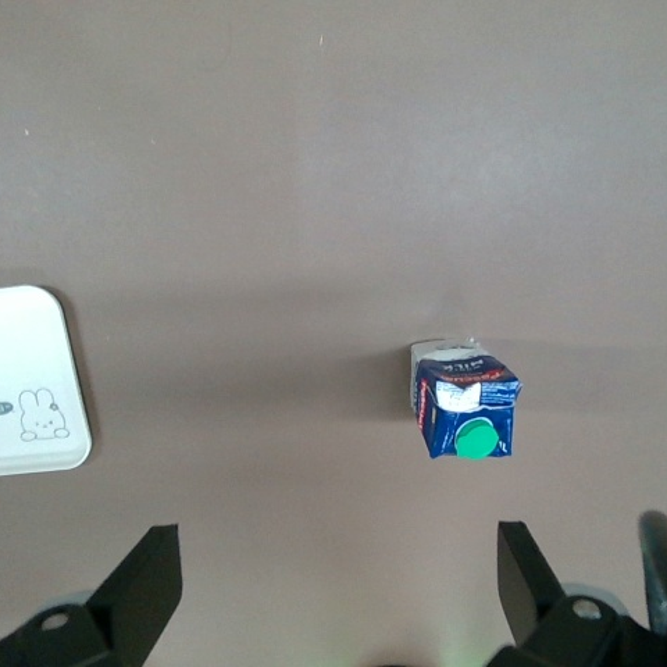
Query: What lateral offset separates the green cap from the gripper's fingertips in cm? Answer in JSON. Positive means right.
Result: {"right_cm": 9.4}
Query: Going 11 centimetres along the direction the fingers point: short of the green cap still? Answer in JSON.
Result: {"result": true}
